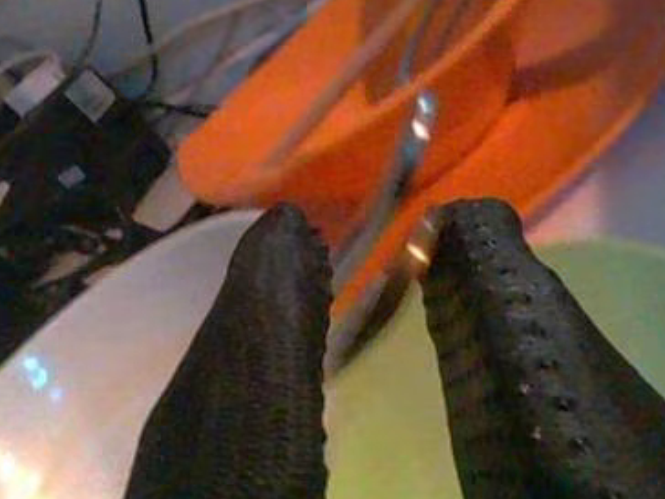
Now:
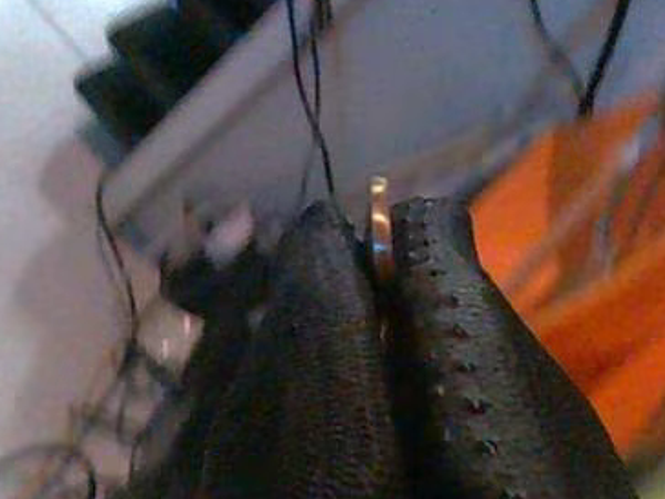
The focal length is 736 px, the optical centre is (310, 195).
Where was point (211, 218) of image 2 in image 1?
[17, 72]
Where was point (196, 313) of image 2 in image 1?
[1, 175]
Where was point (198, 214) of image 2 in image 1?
[2, 67]
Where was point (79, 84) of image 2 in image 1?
out of view
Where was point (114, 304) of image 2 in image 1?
out of view
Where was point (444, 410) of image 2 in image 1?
on the gripper
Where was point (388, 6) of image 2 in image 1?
out of view
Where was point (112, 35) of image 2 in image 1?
out of view
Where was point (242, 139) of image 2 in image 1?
out of view
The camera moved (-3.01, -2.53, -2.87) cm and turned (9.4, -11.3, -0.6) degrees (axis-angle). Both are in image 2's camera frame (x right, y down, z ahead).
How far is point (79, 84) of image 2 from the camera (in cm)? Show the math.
In image 1: out of view, so can't triangulate
Depth ≈ 81.4 cm
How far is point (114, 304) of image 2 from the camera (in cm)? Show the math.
In image 1: out of view, so can't triangulate
Depth ≈ 78.7 cm
